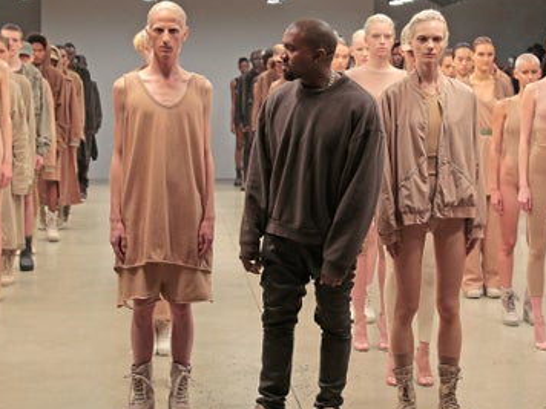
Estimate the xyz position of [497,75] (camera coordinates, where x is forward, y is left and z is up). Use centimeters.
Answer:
(971, -160, 92)

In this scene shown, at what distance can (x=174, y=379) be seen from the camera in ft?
18.8

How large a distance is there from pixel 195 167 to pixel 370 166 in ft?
2.61

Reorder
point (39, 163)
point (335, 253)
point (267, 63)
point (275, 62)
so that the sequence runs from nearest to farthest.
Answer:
point (335, 253), point (39, 163), point (275, 62), point (267, 63)

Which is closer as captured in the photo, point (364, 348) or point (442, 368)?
point (442, 368)

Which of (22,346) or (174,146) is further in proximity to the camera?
(22,346)

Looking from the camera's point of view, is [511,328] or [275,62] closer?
[511,328]

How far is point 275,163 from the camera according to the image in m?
5.28

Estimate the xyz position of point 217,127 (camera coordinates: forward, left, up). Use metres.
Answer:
(22.11, 0.90, 1.24)

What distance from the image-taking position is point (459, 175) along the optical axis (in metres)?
5.60

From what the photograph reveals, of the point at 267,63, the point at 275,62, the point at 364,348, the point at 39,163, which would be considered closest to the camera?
the point at 364,348

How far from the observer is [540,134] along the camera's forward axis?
7.44 m

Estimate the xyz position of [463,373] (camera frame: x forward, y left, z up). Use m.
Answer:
(6.85, -0.95, -0.84)

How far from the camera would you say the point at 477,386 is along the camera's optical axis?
21.4 ft

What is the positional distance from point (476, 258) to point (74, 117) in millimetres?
4138

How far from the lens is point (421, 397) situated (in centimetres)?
628

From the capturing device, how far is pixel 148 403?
5.71 metres

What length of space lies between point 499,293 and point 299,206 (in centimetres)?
435

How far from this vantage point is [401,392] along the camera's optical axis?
5.71 metres

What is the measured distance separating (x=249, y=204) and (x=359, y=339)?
2274 millimetres

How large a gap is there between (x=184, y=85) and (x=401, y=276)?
1.19m

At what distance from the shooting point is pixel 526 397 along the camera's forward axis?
631 centimetres

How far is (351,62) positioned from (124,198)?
26.2ft
